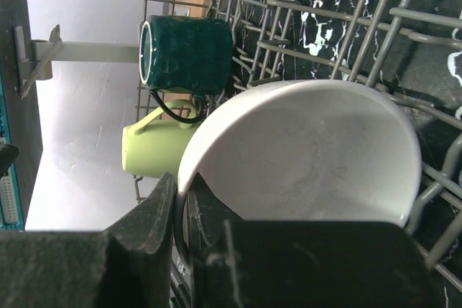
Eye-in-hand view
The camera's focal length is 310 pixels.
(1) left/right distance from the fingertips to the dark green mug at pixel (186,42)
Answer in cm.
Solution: Right by 1.1 centimetres.
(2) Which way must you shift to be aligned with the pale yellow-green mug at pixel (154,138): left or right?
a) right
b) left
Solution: b)
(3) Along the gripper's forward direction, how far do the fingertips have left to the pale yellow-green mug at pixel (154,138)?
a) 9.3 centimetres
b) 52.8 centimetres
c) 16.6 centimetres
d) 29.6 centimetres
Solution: c)
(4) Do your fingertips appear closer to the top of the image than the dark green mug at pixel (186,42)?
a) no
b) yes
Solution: a)
